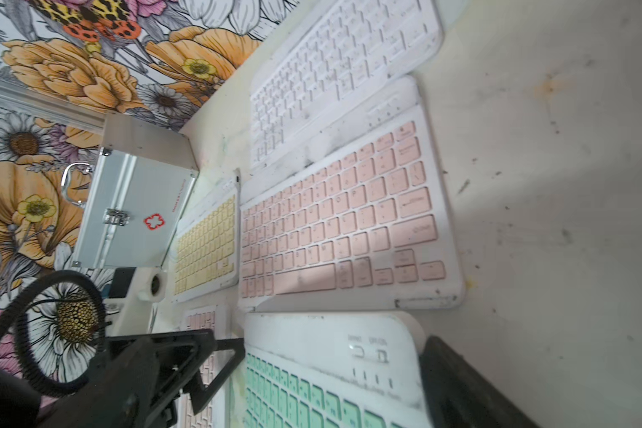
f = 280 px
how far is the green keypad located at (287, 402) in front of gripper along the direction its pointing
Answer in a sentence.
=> Along the gripper's pointing direction, the green keypad located at (287, 402) lies ahead of the fingertips by 64 millimeters.
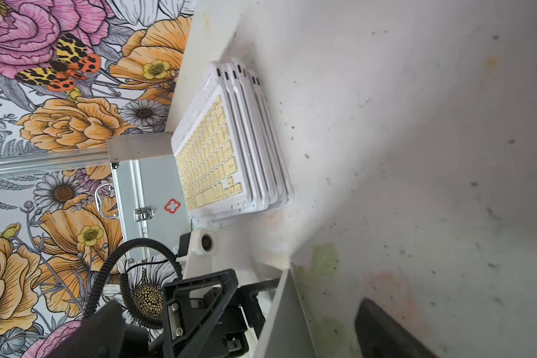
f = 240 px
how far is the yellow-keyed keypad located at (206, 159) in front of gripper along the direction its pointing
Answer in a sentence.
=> Along the gripper's pointing direction, the yellow-keyed keypad located at (206, 159) lies ahead of the fingertips by 224 millimeters.
